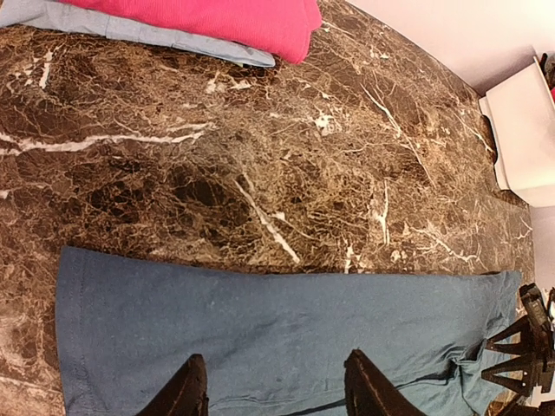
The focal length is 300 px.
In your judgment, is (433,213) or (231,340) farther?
(433,213)

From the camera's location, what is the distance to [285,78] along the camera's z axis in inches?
11.02

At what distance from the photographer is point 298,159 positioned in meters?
0.27

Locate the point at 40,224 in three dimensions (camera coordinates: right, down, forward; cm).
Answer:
(-16.0, 1.1, 16.4)

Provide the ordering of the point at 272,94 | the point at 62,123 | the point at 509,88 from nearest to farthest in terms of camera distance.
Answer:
the point at 62,123
the point at 272,94
the point at 509,88

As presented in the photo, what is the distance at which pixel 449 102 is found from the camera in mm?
440

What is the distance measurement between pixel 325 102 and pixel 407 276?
0.21 meters

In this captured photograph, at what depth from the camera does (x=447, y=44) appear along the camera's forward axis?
44.8cm

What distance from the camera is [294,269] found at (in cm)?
24.5

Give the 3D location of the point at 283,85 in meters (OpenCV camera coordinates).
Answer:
(0.013, -0.122, 0.277)

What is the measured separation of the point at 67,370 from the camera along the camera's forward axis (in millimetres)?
147

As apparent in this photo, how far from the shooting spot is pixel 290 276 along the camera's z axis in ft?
0.78

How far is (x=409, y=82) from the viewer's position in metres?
0.39

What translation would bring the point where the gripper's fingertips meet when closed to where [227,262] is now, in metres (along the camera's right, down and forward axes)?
(-0.034, -0.014, 0.128)

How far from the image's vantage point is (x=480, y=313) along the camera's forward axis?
348 mm

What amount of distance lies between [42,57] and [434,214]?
0.46 m

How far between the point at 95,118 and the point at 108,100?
18 millimetres

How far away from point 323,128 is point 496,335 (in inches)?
14.89

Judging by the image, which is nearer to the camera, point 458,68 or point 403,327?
point 403,327

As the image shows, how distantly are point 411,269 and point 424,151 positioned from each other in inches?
6.50

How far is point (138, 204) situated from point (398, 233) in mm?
261

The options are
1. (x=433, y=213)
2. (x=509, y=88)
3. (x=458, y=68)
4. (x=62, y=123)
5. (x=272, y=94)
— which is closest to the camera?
(x=62, y=123)

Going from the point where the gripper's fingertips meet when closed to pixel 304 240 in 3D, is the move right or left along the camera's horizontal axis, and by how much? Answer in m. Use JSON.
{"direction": "right", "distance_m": 0.027}

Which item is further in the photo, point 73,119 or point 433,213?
point 433,213

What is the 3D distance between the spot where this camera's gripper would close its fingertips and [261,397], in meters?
0.15

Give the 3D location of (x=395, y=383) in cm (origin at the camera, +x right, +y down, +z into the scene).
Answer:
(13.7, 19.0, 26.6)

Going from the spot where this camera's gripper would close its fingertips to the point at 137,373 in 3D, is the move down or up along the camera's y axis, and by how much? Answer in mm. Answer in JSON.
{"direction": "down", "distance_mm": 61}
